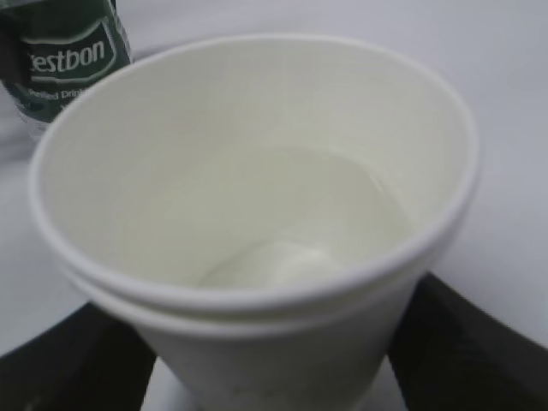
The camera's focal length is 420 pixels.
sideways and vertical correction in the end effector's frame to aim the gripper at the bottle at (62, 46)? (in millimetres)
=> left 63 mm and up 60 mm
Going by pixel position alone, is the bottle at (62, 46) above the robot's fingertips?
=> yes
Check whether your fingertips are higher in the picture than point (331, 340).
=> yes
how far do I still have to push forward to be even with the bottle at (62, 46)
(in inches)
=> 1.5 in
